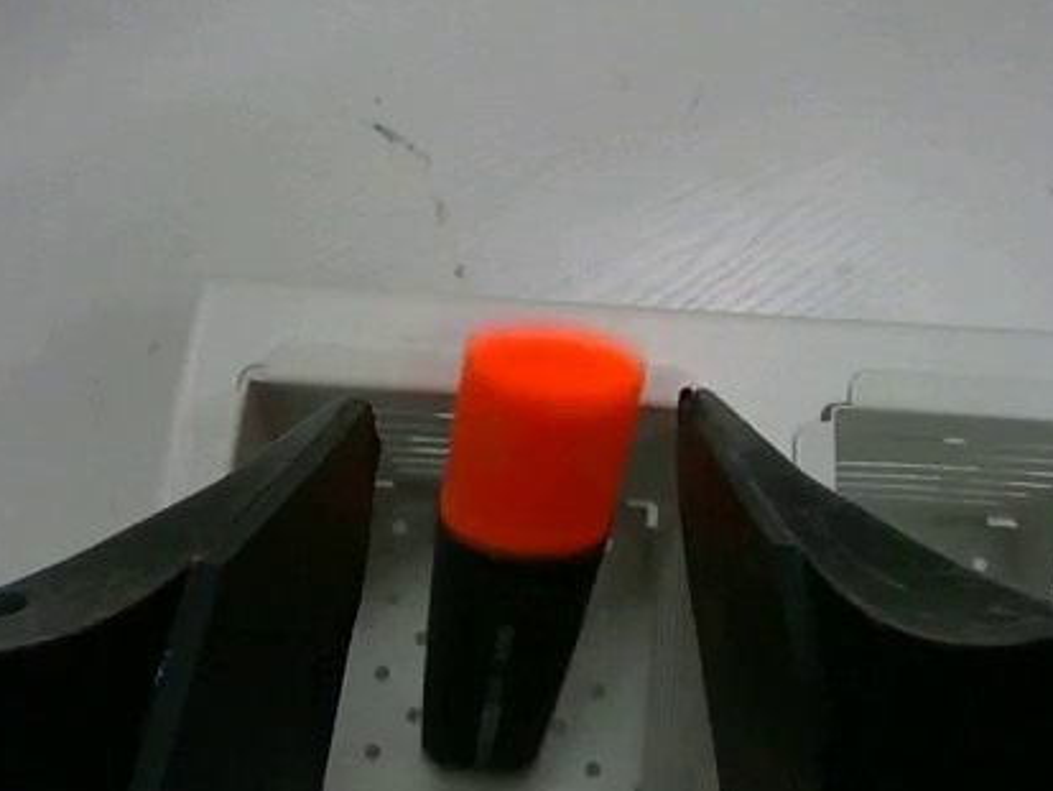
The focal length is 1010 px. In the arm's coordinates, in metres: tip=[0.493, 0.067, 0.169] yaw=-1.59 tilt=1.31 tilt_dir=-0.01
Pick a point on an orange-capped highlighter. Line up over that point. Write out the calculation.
Orange-capped highlighter: pixel (546, 406)
Going straight down, the gripper lands at: (525, 415)
Offset right in the image: about 0.004 m
Offset up in the image: about -0.004 m
Image right, in the arm's axes = (cos(yaw), sin(yaw)) = (cos(-1.59), sin(-1.59)) = (-0.019, -1.000)
Image up, in the arm's axes = (-sin(yaw), cos(yaw)) = (1.000, -0.019)
Move = offset right * image right + offset up * image up = 0.004 * (-0.019, -1.000) + (-0.004) * (1.000, -0.019) = (-0.004, -0.004) m
Target = tip + move = (0.493, 0.067) + (-0.004, -0.004) = (0.489, 0.063) m
Length of the move = sqrt((-0.004)^2 + (-0.004)^2) = 0.006 m
Lined up to begin with (within 0.02 m)? 0.006 < 0.02, so yes
